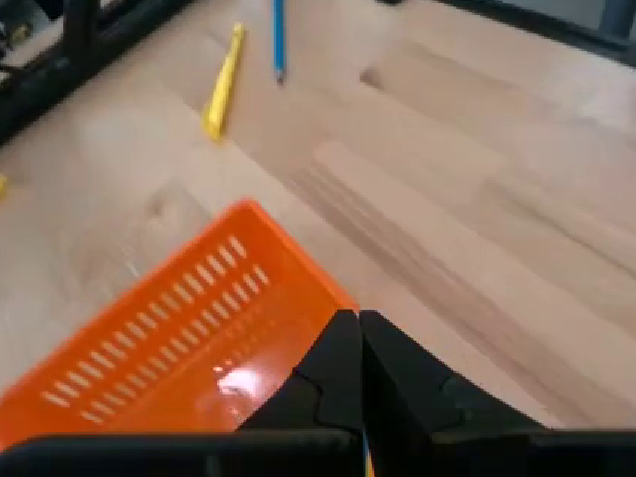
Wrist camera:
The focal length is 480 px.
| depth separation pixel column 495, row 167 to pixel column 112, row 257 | 59 mm |
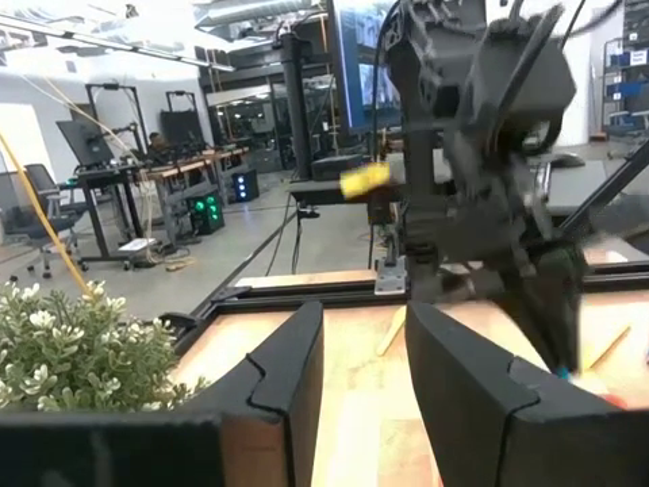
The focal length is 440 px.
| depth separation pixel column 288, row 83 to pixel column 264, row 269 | 2303 mm |
